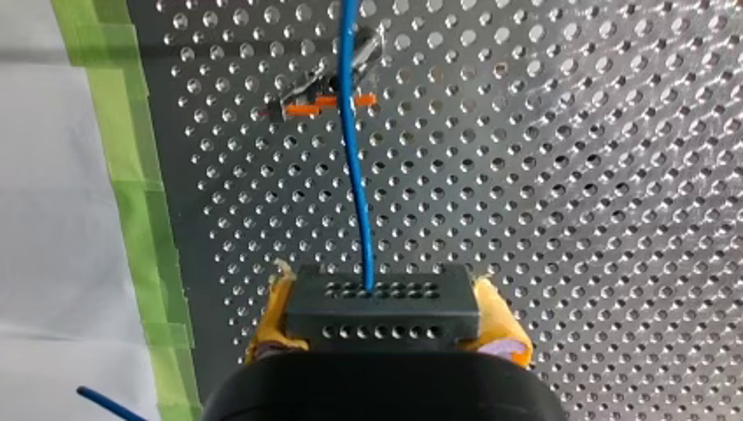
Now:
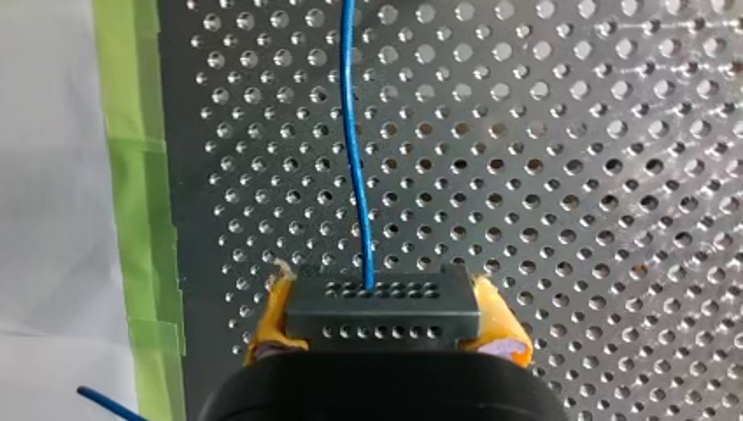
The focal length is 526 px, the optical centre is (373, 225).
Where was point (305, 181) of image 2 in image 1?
[284, 209]
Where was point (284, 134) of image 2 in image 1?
[264, 173]
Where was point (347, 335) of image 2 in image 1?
moved
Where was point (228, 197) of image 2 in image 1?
[220, 223]
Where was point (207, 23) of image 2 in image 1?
[191, 87]
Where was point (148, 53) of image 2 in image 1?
[141, 112]
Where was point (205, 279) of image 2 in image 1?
[207, 288]
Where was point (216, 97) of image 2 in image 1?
[203, 145]
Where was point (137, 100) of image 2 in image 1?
[135, 150]
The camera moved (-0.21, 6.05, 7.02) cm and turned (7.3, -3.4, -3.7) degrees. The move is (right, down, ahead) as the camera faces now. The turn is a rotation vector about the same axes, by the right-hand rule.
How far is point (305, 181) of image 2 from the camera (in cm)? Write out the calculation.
In image 1: (284, 209)
Lens distortion: small
With the camera's turn undone = (284, 209) rotated by (-7.3, 3.4, 3.7) degrees = (315, 271)
Parallax in y = 271 - 181 = 90 px
Pixels from centre = 271 - 225 = 46 px
Depth = (focal length * move down - pixels from centre * move ahead) / parallax = (526 * 6.05 - 46 * 7.02) / 90 = (3182.3 - 322.92) / 90 = 2859.38 / 90 = 31.8 cm
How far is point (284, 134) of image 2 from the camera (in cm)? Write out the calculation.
In image 1: (264, 173)
Lens distortion: small
With the camera's turn undone = (264, 173) rotated by (-7.3, 3.4, 3.7) degrees = (298, 235)
Parallax in y = 235 - 134 = 101 px
Pixels from centre = 235 - 225 = 10 px
Depth = (focal length * move down - pixels from centre * move ahead) / parallax = (526 * 6.05 - 10 * 7.02) / 101 = (3182.3 - 70.2) / 101 = 3112.1 / 101 = 30.8 cm
